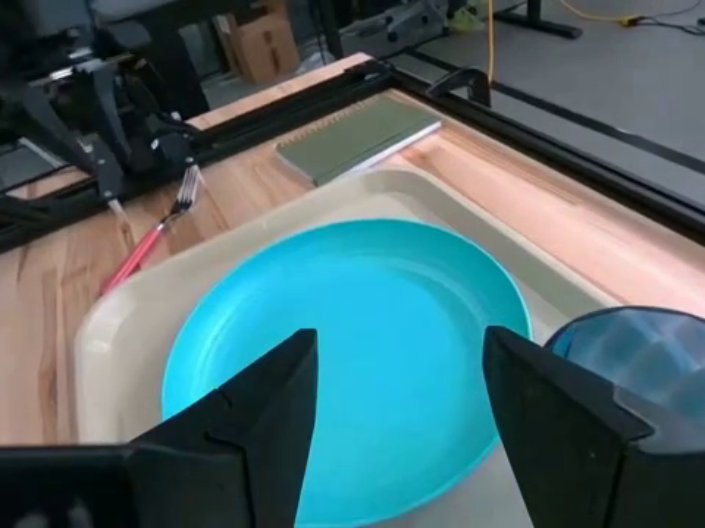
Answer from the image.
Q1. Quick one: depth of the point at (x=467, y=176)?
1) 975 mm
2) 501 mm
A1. 2

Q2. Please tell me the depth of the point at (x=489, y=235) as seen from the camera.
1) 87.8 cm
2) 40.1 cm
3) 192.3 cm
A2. 2

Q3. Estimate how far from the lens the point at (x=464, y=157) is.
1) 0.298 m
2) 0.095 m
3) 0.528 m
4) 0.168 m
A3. 3

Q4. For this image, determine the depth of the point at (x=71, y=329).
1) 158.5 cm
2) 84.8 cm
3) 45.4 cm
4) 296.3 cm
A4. 3

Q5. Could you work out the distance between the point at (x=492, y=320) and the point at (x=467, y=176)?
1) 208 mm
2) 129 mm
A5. 1

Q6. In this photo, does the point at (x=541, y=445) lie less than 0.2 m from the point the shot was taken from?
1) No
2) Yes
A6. 2

